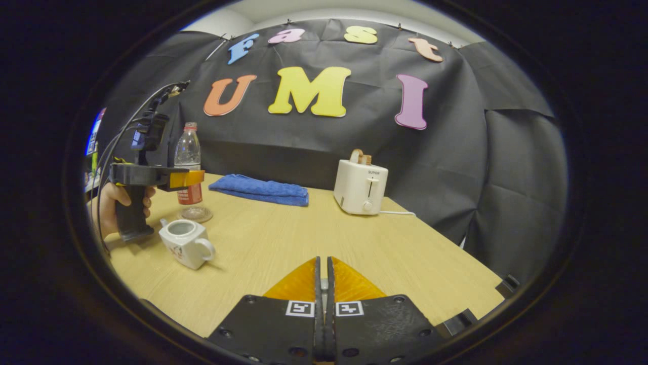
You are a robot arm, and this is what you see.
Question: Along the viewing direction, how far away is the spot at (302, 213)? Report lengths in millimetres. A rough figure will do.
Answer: 441 mm

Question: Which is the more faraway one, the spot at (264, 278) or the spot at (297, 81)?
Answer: the spot at (297, 81)

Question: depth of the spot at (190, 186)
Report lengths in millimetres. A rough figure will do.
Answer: 237 mm

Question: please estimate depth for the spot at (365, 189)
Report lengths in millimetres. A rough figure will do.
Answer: 453 mm

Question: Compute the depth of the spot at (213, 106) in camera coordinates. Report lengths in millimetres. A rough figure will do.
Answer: 607 mm

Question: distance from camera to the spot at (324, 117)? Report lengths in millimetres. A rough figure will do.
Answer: 620 mm

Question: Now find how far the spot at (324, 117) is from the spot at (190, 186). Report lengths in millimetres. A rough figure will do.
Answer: 567 mm

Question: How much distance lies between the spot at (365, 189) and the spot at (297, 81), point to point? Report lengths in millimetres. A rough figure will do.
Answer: 624 mm

